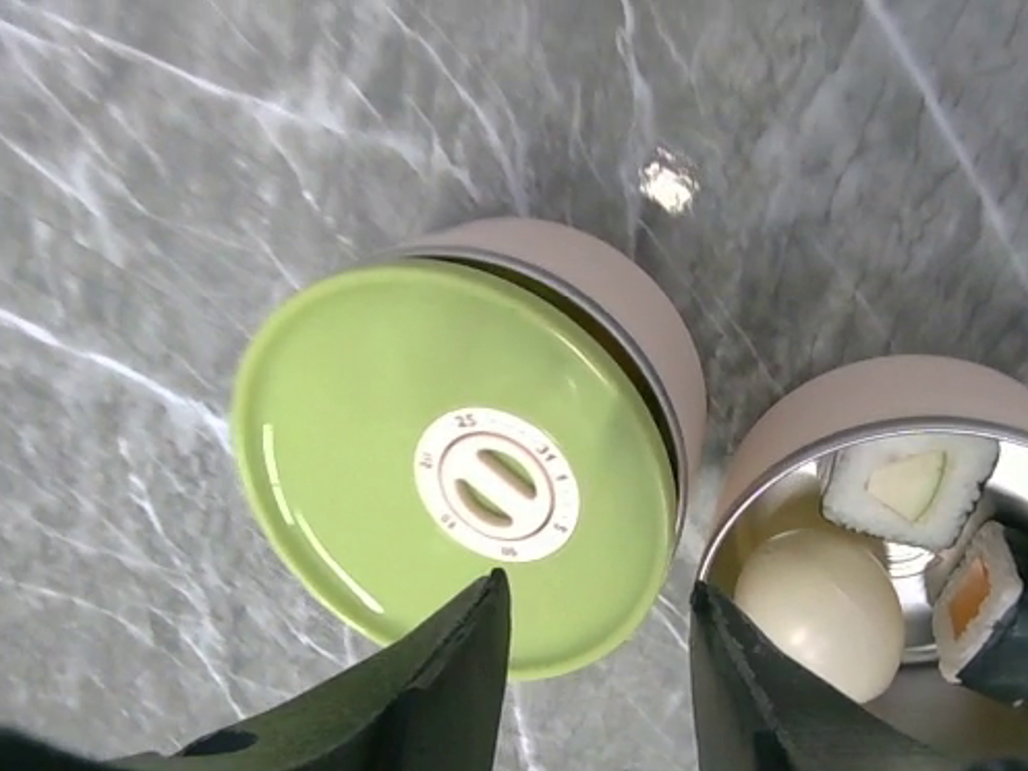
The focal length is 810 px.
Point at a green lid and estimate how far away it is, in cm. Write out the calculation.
Position in the image: (459, 465)
Opposite edges: (234, 409), (675, 516)
Apparent size = √((675 − 234)² + (516 − 409)²) = 454 px
True size ≈ 11.3 cm
Depth = focal length × true size ÷ apparent size = 810 × 11.3 ÷ 454 = 20.2 cm
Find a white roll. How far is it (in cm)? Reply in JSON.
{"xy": [915, 486], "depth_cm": 22.4}
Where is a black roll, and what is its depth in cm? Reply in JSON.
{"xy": [1008, 610], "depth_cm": 21.9}
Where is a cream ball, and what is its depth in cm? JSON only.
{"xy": [821, 604], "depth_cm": 23.3}
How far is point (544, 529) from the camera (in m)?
0.208
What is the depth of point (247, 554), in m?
0.322
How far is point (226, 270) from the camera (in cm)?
26.8
